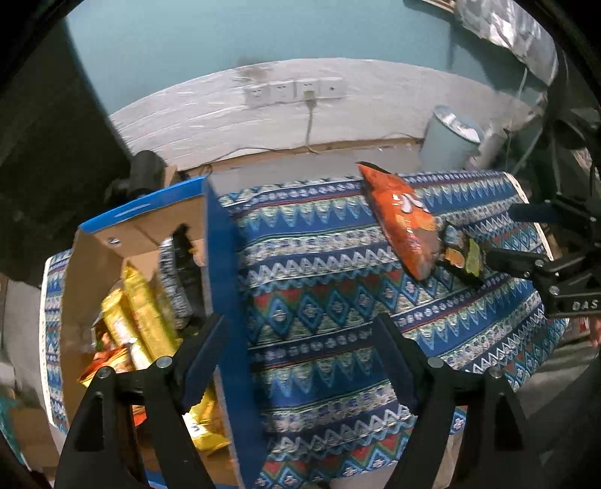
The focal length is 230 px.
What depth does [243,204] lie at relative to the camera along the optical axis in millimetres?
329

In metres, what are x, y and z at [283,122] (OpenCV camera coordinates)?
(-0.056, -0.488, 0.761)

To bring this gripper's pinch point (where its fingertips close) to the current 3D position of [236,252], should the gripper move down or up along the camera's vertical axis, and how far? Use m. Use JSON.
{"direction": "up", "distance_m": 0.035}

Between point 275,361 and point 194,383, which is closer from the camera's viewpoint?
point 194,383

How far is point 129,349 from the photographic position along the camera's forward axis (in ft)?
0.605

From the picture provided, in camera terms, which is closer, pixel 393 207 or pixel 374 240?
pixel 393 207

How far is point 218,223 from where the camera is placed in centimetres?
23.0

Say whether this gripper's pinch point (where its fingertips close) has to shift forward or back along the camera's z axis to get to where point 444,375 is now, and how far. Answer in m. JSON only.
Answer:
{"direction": "back", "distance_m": 0.069}

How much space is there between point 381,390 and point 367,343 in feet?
0.201

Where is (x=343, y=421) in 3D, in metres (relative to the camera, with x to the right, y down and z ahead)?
(0.049, 0.185, 0.202)

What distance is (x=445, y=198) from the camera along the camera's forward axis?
13.40 inches

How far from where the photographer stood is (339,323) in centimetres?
25.9

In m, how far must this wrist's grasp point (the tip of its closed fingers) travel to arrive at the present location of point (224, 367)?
0.080

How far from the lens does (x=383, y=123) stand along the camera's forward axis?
0.816 meters

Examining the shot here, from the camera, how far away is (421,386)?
0.204 feet

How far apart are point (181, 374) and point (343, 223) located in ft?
0.937

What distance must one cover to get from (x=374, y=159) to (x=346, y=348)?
0.862 metres

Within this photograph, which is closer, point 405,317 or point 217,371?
point 217,371

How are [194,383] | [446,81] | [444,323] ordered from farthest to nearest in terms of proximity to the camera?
[446,81] → [444,323] → [194,383]

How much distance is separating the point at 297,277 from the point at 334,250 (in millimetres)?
62

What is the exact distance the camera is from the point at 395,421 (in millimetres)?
197

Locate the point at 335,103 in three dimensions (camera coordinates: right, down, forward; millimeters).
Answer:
(134, -551, 713)

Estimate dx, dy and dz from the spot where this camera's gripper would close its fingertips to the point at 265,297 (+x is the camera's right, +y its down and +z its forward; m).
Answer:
(-0.039, 0.016, 0.134)

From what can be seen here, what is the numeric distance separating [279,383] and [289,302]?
0.305 ft

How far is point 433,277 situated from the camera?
0.295 meters

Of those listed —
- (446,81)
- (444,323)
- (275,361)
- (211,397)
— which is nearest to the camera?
(211,397)

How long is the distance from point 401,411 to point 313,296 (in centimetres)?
18.2
